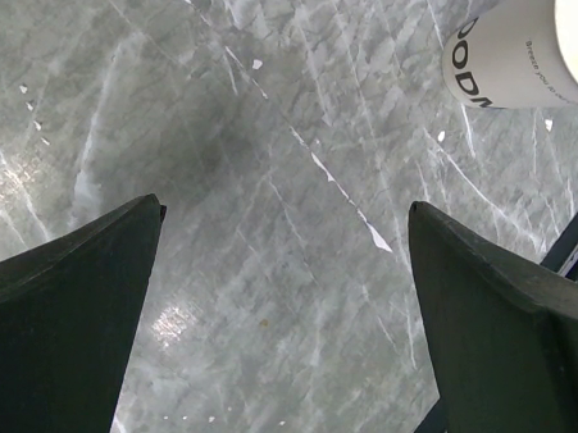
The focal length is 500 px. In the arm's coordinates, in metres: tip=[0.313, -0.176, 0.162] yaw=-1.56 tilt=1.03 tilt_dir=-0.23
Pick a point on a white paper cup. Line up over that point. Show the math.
White paper cup: at (550, 53)
Going straight down, the gripper lands at: (195, 206)
Error right in the image ~ 0.165 m
Error up in the image ~ 0.083 m
Image right, in the arm's axes = (cos(yaw), sin(yaw)) = (cos(-1.56), sin(-1.56)) = (0.011, -1.000)
Image up, in the arm's axes = (-sin(yaw), cos(yaw)) = (1.000, 0.011)
Move = error right * image right + error up * image up = 0.165 * (0.011, -1.000) + 0.083 * (1.000, 0.011) = (0.085, -0.164) m
Target = tip + move = (0.313, -0.176) + (0.085, -0.164) = (0.398, -0.340) m
Distance to move = sqrt(0.085**2 + (-0.164)**2) = 0.185 m
Already lined up (within 0.02 m)? 0.185 >= 0.02, so no
